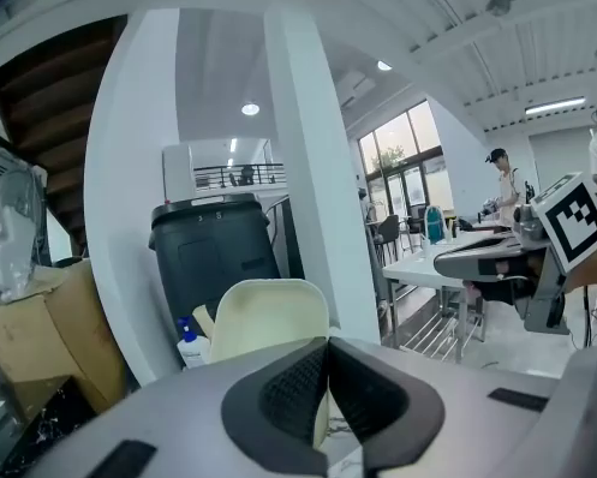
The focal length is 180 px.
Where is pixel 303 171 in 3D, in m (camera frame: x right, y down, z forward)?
(0.014, -0.254, 0.659)

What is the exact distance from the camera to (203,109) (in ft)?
12.80

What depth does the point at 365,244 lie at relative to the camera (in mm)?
711

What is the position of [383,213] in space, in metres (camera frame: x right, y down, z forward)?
(2.835, -0.892, 5.626)

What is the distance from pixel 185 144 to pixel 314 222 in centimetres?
181.1

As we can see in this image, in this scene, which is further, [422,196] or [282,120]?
[422,196]

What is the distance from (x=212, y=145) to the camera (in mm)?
4987

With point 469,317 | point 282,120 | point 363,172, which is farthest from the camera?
point 363,172

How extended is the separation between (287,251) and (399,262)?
0.72m

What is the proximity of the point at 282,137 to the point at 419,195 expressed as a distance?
522.7cm

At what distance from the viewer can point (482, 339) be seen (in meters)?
0.84

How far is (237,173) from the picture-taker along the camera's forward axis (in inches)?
216.32

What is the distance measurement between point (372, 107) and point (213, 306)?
20.269ft

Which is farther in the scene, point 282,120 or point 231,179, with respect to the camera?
point 231,179

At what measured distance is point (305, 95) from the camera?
616mm

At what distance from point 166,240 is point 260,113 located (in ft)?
17.25

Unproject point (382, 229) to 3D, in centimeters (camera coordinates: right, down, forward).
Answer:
(119.8, -13.7, 241.7)

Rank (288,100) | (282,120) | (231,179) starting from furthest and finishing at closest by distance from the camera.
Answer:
(231,179) → (282,120) → (288,100)

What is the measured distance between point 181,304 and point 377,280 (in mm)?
1168

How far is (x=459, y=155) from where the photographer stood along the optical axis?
3213 mm

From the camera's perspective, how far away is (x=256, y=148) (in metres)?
5.68

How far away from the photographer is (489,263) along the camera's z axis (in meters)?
0.12
